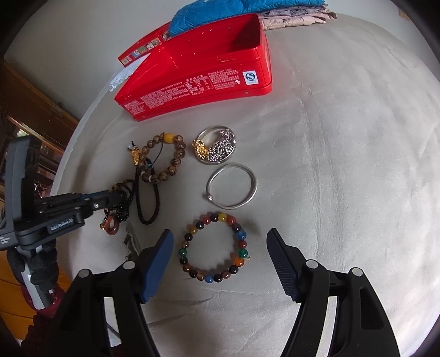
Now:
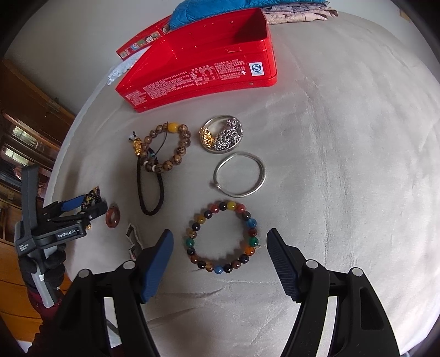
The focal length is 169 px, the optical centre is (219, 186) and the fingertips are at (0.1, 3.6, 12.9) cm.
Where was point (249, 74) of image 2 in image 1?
[243, 83]
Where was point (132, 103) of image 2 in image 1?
[131, 113]
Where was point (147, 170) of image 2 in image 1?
[144, 180]
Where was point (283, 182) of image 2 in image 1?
[274, 194]
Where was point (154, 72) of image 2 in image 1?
[152, 81]
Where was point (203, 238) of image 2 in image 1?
[195, 248]
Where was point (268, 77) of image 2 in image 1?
[263, 85]
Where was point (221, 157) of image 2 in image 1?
[214, 168]
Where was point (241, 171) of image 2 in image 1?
[232, 183]
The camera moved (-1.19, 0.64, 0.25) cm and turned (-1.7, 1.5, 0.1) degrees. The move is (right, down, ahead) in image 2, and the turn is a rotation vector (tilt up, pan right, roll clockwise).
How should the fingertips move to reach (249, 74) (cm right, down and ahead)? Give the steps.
Match in image 1: (243, 83)
Lens distortion: too large to triangulate
Depth ≈ 16.8 cm
Right of the camera ≈ 3.5 cm
Down from the camera ≈ -13.5 cm
From the fingertips = (right, down, depth) - fingertips = (3.5, -13.5, 16.8) - (0.1, 3.6, 12.9) = (3.4, -17.1, 3.9) cm
Between the fingers? no
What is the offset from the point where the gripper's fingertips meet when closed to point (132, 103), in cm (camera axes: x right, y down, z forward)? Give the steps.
Match in image 1: (131, 113)
Lens distortion: too large to triangulate
Depth ≈ 23.8 cm
Right of the camera ≈ -15.2 cm
Down from the camera ≈ -14.4 cm
From the fingertips = (right, down, depth) - fingertips = (-15.2, -14.4, 23.8) - (0.1, 3.6, 12.9) = (-15.3, -18.0, 10.9) cm
Between the fingers? no
